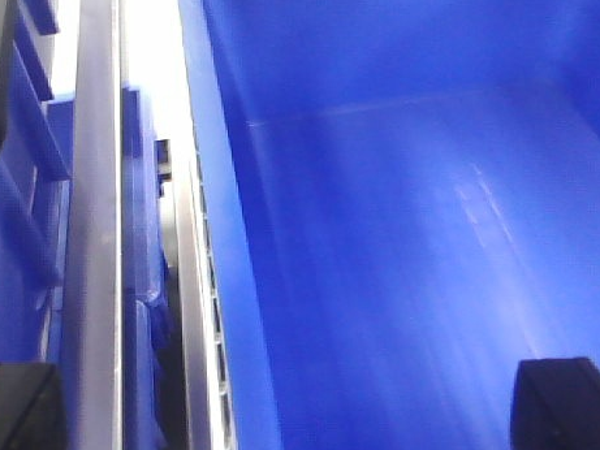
Give me the difference in range between pixel 99,330 and pixel 598,438, the first being farther. Use metres. Round it. Just the number.
0.30

How much further away from here is pixel 475,138 than pixel 50,402, in metres? Round it. Just the number.
0.37

please estimate depth for pixel 395,289
Use metres. Round it. Just the number.
0.41

Please report the distance between the lens and pixel 262,70. Use metres. Round it. Just the number.
0.47

I need the actual distance from pixel 380,299 to pixel 50,402, not the on-screen one. Use metres. Round it. Just the number.
0.31

how far apart pixel 99,330 and pixel 395,289
Use metres. Round it. Just the number.
0.18

Estimate how far pixel 262,70 lies from pixel 475,138 in the physical scene. Use metres. Round it. Just the number.
0.17

What's the range from the camera to pixel 380,299, in metres? Round it. Just the number.
0.40

